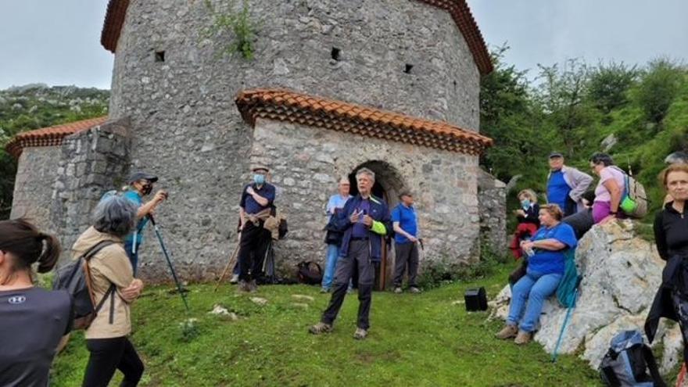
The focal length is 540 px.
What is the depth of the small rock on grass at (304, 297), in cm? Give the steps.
Endpoints: (291, 295), (314, 298)
Real span ~ 34.5 cm
Apparent span = sqrt((314 - 291)**2 + (298 - 295)**2) = 23 px
Distance = focal length * real span / apparent span = 540 * 34.5 / 23 = 810.0 cm
